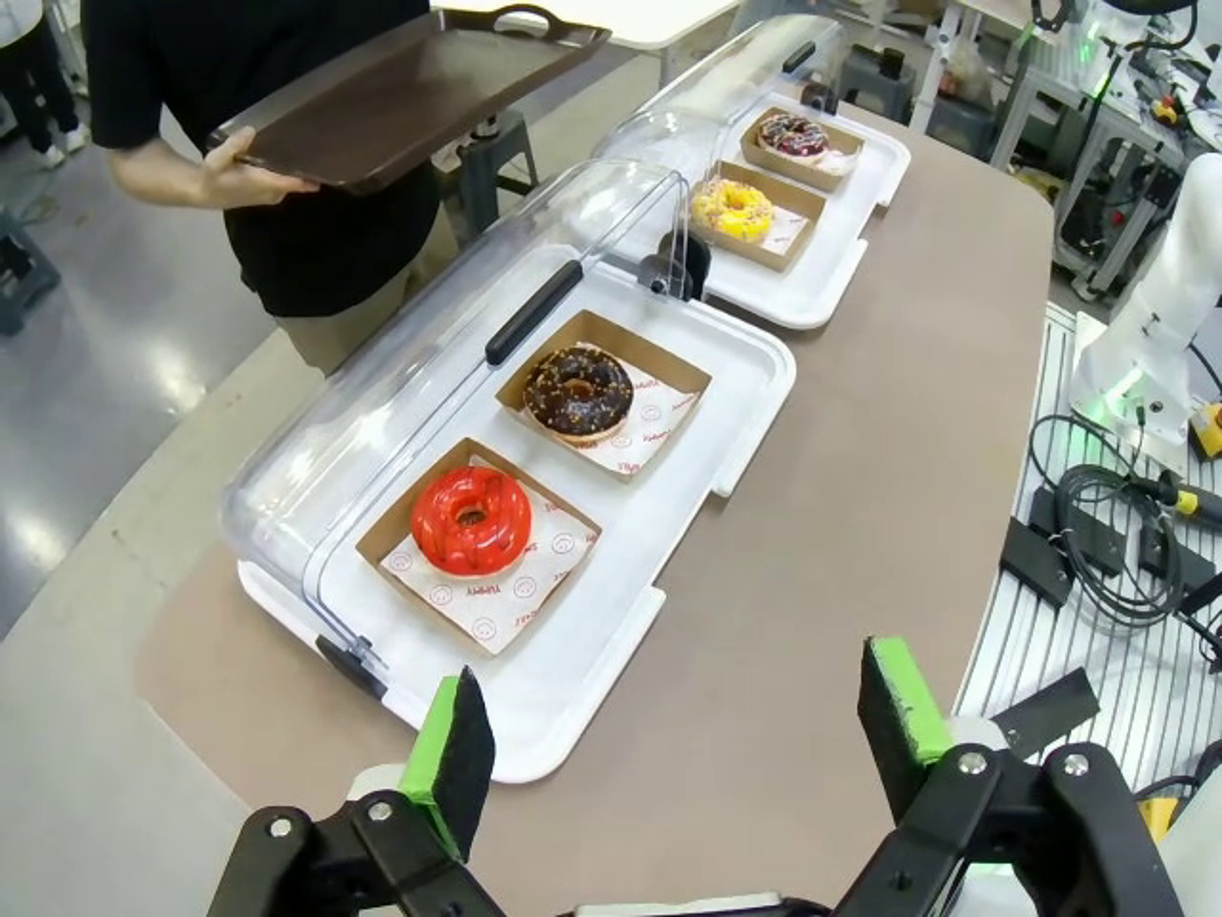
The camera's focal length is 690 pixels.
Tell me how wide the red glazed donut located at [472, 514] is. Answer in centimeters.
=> 9
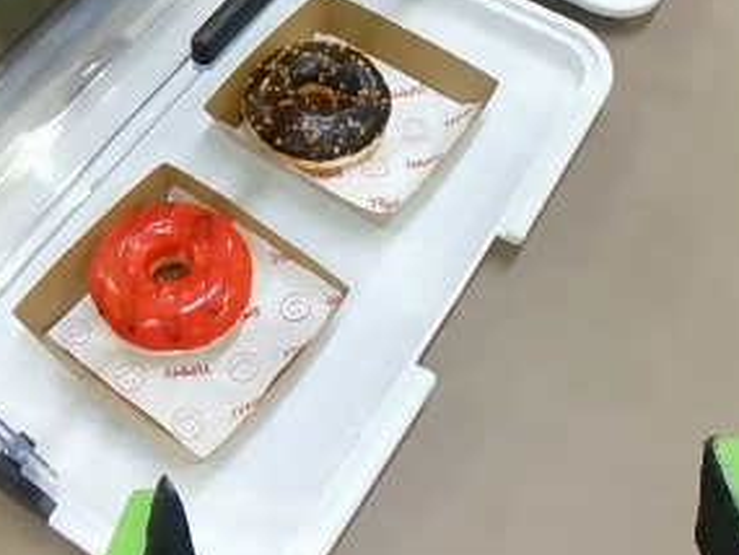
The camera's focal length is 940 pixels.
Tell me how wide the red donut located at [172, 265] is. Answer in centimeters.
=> 9
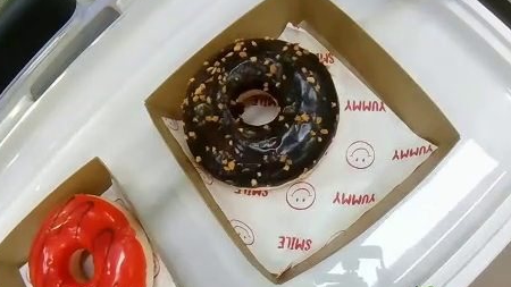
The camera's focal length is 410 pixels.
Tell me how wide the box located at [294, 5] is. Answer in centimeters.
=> 14
